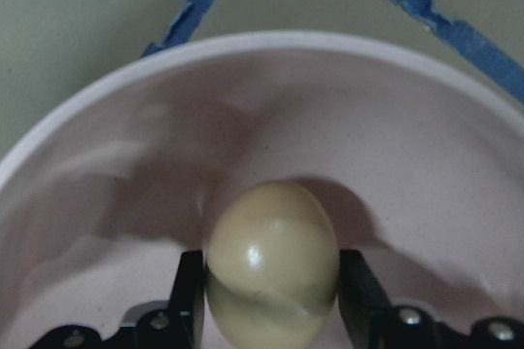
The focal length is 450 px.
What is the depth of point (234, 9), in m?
0.14
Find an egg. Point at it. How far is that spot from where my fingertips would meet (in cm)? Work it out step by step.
Where the fingertips would meet: at (269, 278), depth ≈ 16.0 cm
Egg: at (272, 252), depth ≈ 13.5 cm
Forward = object depth − fingertip depth = 13.5 − 16.0 = -2.5 cm
Right of the fingertips ≈ -0.1 cm
Down from the fingertips ≈ -1.7 cm
Distance = √(forward² + right² + down²) = √((-2.5)² + (-0.1)² + (-1.7)²) = 3.0 cm
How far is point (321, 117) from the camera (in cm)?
14.9
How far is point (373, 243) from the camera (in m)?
0.16
